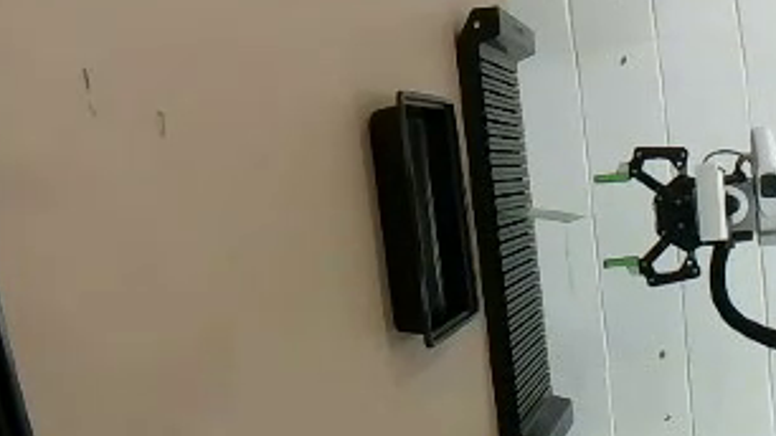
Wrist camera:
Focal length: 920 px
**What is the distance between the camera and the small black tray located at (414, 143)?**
About 70 centimeters from the camera.

